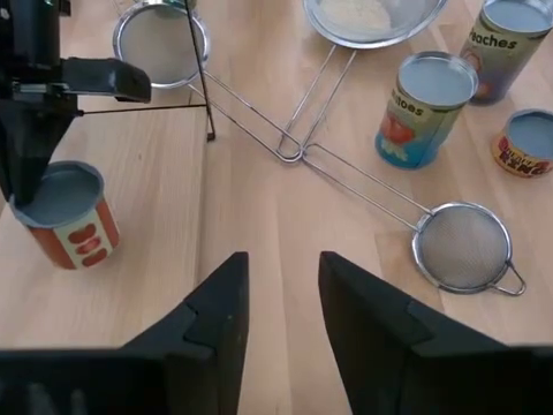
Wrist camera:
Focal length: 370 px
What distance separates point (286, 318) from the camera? About 33.8 cm
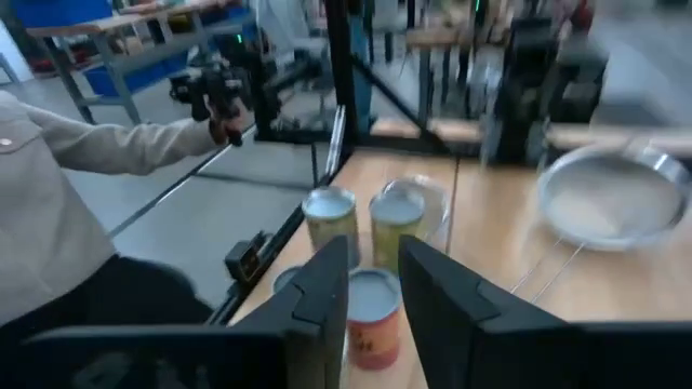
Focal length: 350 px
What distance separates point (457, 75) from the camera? About 290.2 cm
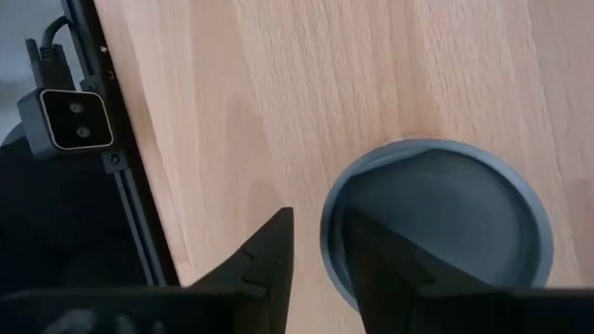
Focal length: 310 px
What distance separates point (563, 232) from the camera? About 13.0 cm
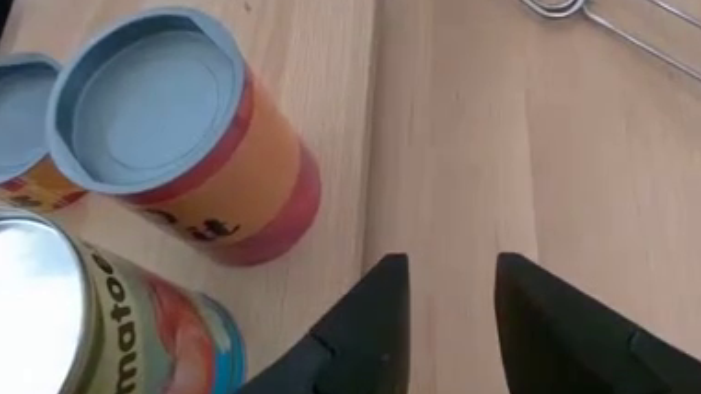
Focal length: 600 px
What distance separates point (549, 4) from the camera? About 30.9 cm
